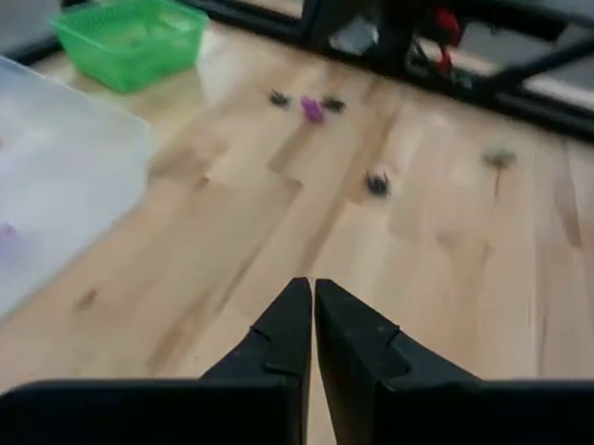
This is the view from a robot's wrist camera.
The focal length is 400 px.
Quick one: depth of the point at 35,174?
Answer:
33.8 centimetres
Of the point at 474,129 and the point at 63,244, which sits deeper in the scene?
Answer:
the point at 474,129
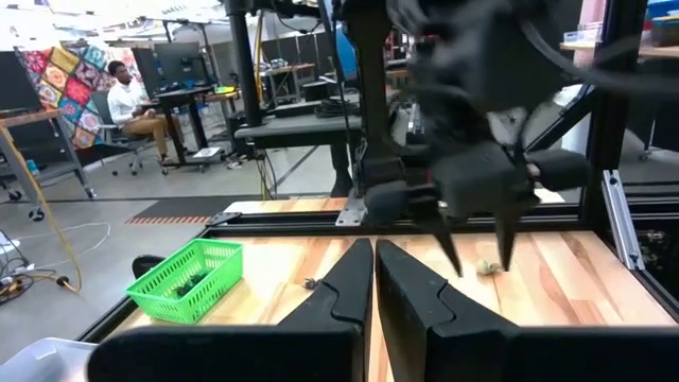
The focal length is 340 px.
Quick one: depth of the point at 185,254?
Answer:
58.7 centimetres
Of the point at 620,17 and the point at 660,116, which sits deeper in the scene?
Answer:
the point at 660,116
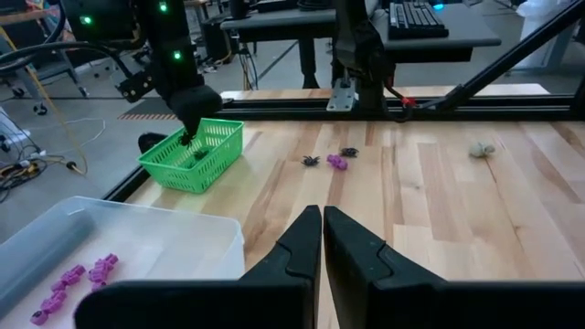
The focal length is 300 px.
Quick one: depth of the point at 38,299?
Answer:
32.3 centimetres
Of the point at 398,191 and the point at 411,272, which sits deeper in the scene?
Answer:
the point at 398,191
